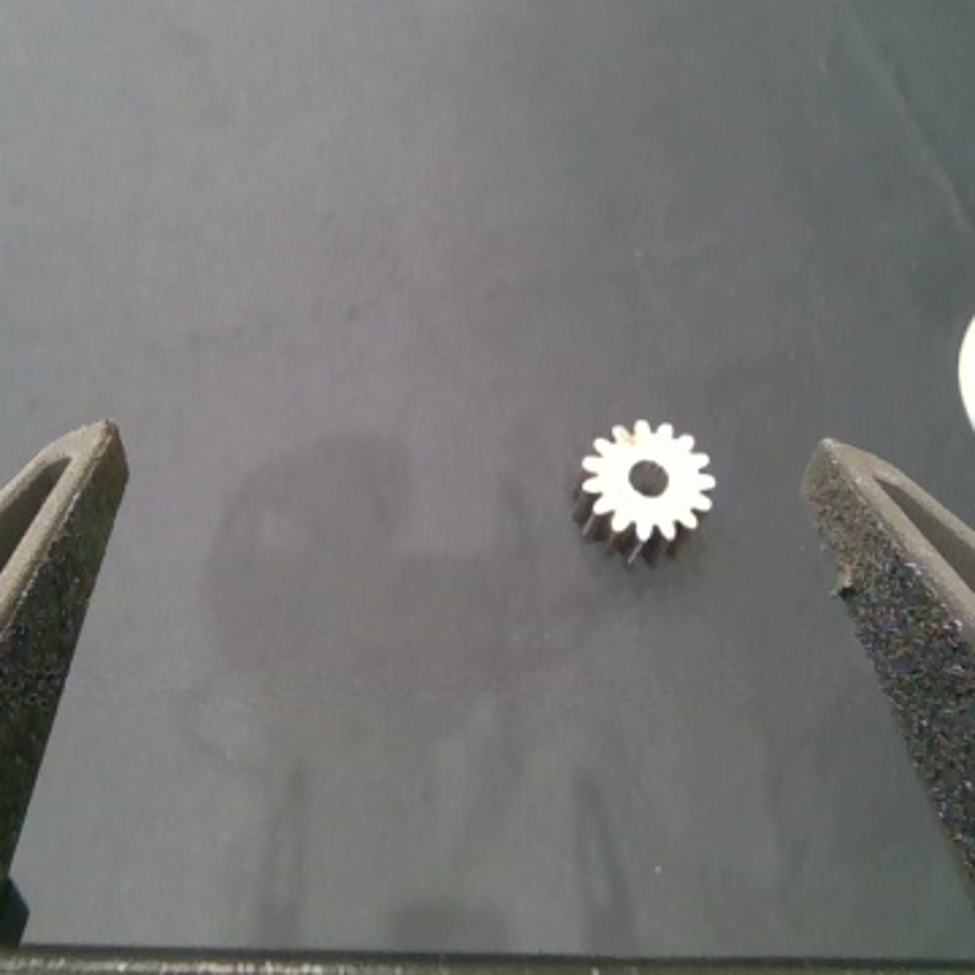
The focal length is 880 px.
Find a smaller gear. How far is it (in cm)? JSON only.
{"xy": [648, 483], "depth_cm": 34.7}
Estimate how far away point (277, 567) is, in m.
0.359
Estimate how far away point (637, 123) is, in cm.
44.9
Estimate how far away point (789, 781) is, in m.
0.319
